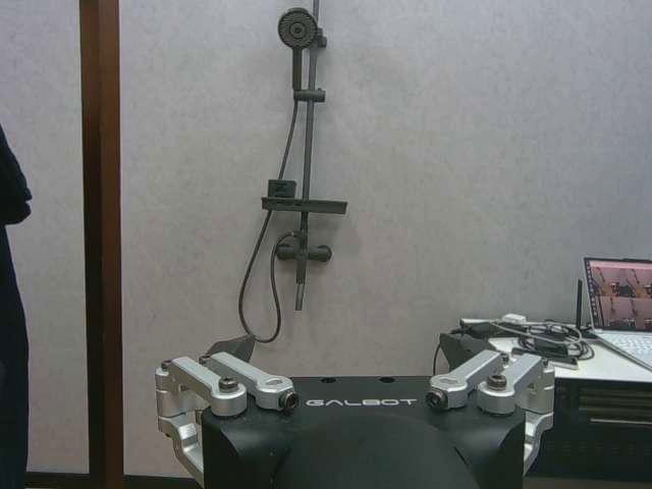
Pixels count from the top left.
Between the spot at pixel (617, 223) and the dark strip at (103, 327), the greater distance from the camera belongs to the spot at pixel (617, 223).
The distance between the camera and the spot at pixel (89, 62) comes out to 0.6 meters.
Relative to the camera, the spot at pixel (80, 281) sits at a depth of 1.4 meters.
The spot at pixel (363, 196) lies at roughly 1.4 meters from the camera.
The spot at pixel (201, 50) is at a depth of 1.4 meters.
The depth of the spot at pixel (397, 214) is 1.4 meters.
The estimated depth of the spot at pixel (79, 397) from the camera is 1.5 meters.
